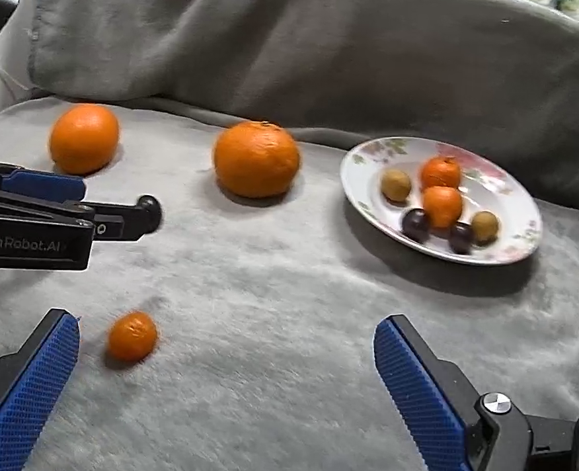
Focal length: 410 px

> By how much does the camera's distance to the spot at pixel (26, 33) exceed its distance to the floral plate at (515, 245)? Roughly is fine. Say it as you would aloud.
One hundred fifty-eight millimetres
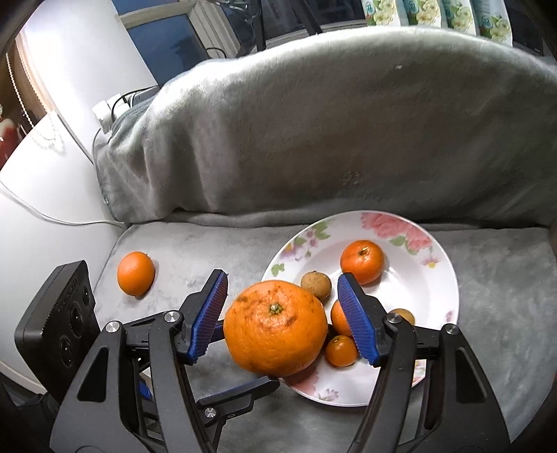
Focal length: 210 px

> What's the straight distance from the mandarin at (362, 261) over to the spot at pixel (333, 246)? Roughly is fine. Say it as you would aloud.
Forty-four millimetres
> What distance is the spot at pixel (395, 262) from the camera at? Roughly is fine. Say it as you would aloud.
One hundred seventy-seven millimetres
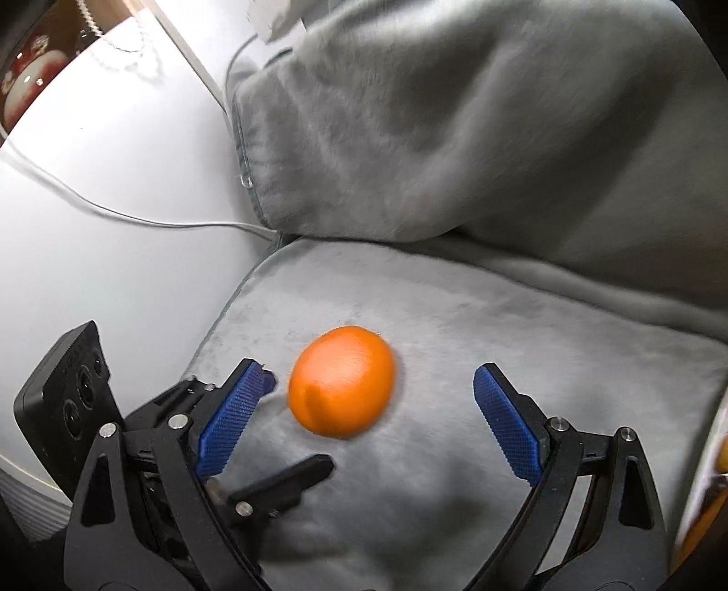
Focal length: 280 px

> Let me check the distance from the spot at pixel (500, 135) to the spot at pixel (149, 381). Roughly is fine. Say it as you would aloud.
Four hundred seventeen millimetres
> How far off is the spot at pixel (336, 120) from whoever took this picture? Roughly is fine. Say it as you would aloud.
One hundred ninety millimetres
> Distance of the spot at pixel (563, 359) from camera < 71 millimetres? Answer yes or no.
No
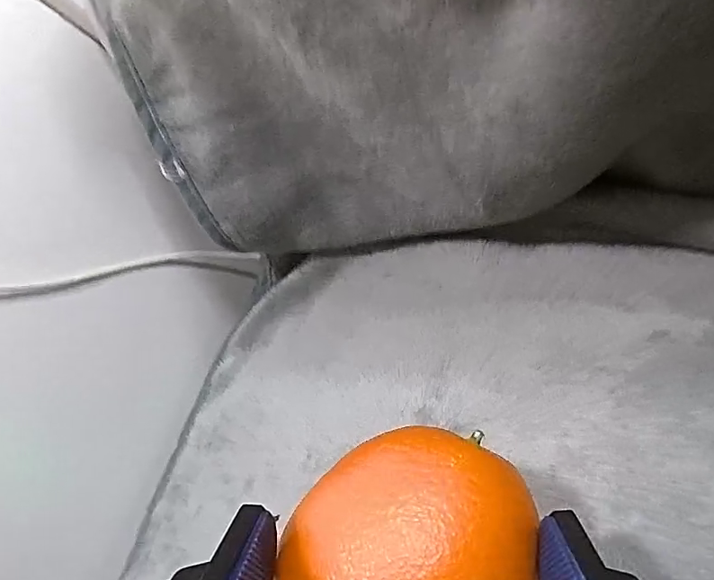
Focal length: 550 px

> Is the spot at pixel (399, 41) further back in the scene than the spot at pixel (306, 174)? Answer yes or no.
No
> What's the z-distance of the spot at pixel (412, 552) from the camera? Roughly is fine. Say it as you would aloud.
One hundred two millimetres
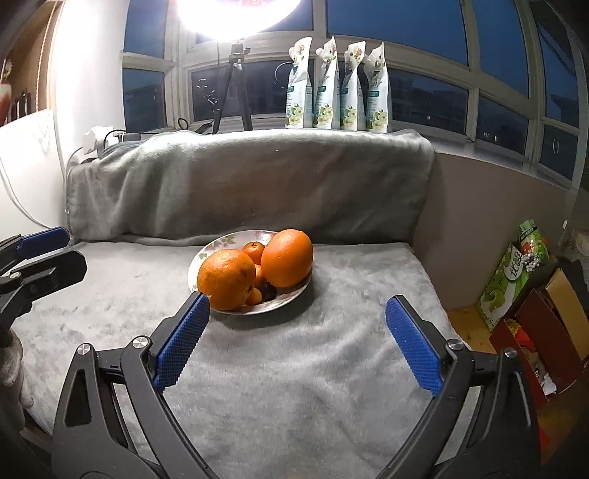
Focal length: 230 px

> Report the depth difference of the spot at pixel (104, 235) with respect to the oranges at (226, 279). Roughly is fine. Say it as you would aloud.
One hundred seventy-eight millimetres
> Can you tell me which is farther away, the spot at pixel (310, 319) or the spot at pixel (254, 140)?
The spot at pixel (254, 140)
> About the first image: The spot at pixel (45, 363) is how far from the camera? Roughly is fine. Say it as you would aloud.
Eighty-five millimetres
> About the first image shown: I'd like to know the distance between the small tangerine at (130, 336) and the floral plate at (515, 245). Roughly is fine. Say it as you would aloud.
Two hundred seventy-three millimetres
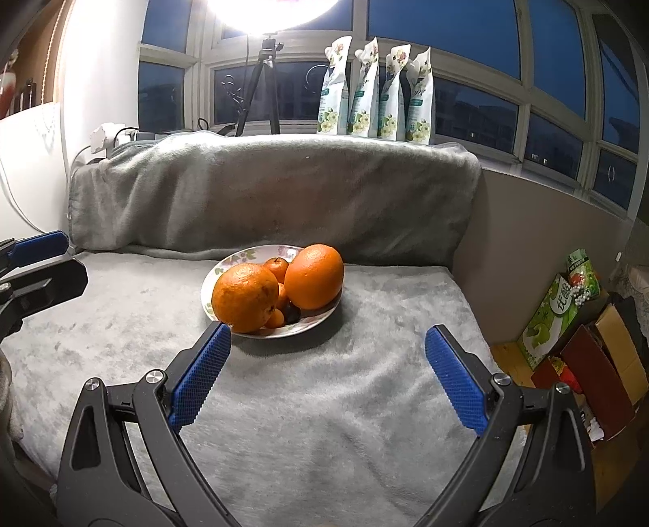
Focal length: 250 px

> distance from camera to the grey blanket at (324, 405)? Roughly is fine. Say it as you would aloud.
One hundred ninety-four millimetres
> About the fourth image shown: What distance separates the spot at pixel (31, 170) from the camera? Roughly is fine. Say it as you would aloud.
Two hundred sixty-six millimetres
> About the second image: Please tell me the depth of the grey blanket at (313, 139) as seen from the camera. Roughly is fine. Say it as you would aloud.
One hundred sixty-eight millimetres
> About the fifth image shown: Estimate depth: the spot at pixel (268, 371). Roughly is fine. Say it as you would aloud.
Two hundred millimetres
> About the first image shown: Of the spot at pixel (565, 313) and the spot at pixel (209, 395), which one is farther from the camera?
The spot at pixel (565, 313)
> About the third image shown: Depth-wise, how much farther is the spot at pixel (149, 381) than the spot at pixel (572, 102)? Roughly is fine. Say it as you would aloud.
One hundred eighty-four millimetres
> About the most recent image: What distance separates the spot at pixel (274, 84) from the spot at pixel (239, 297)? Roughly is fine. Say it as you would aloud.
Three hundred sixty-five millimetres
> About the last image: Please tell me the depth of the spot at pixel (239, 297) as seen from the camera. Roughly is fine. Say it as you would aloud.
Two hundred eleven millimetres
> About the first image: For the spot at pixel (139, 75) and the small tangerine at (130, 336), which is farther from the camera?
The spot at pixel (139, 75)
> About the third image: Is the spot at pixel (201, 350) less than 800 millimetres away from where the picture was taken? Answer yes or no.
Yes
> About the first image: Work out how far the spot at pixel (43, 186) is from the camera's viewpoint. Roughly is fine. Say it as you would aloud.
Two hundred eleven millimetres
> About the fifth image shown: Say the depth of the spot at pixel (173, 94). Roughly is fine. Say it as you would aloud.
Eight hundred fifty-two millimetres
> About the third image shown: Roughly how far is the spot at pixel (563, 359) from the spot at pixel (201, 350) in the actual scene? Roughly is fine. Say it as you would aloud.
Three hundred seventy-four millimetres
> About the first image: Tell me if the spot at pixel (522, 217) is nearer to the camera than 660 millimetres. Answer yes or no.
Yes
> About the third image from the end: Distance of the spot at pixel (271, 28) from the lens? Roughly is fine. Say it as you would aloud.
Two hundred nineteen millimetres
